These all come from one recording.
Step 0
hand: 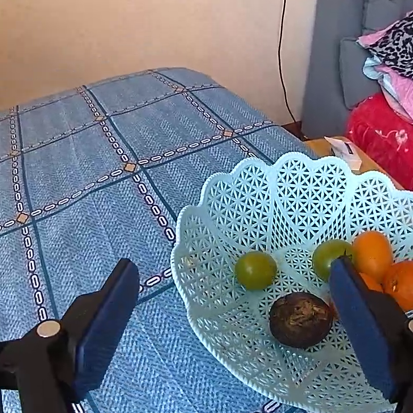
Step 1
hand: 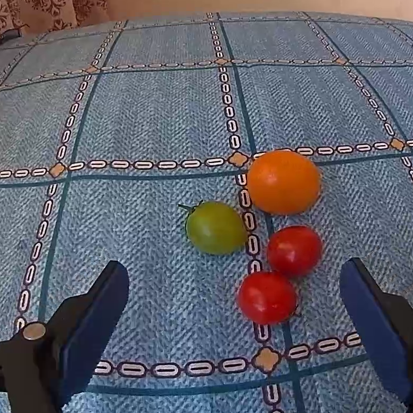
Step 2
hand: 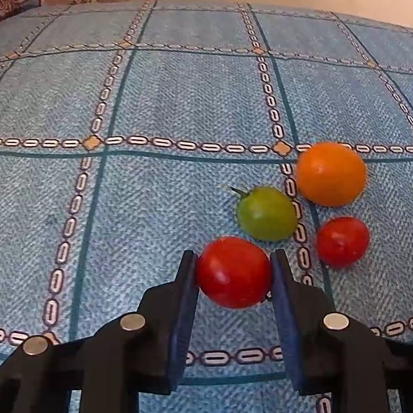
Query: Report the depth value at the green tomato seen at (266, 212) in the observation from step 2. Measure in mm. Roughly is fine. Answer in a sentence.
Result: Measured from the camera, the green tomato seen at (266, 212) in the observation from step 2 is 162 mm away.
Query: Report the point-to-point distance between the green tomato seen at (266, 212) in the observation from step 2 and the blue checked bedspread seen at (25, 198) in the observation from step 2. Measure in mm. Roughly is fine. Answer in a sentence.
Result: The real-world distance between the green tomato seen at (266, 212) in the observation from step 2 and the blue checked bedspread seen at (25, 198) in the observation from step 2 is approximately 143 mm.
